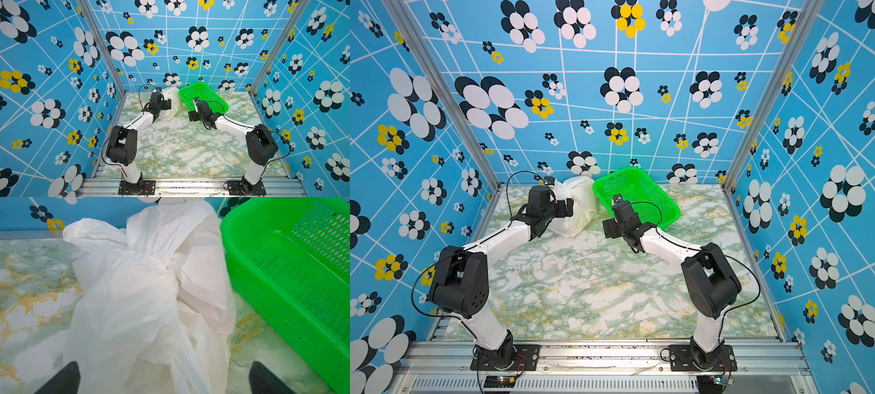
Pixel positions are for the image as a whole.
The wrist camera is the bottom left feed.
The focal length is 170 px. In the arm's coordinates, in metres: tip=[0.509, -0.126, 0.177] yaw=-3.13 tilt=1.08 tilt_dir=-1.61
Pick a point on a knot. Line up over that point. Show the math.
Knot: at (157, 260)
Going straight down, the gripper lands at: (149, 388)
Error right in the picture ≈ -0.002 m
Error up in the picture ≈ 0.087 m
Picture right, in the arm's axes = (cos(yaw), sin(yaw)) = (cos(-3.13), sin(-3.13)) = (-1.000, -0.012)
Picture up, in the arm's axes = (-sin(yaw), cos(yaw)) = (0.012, -1.000)
Move = error right · picture right + error up · picture up = -0.002 · (-1.000, -0.012) + 0.087 · (0.012, -1.000) = (0.003, -0.087) m
New position = tip + move = (0.509, -0.126) + (0.003, -0.087) = (0.512, -0.213) m
Length of the move = √(0.003² + (-0.087)²) = 0.087 m
Lined up to begin with (within 0.02 m)? 0.087 ≥ 0.02, so no
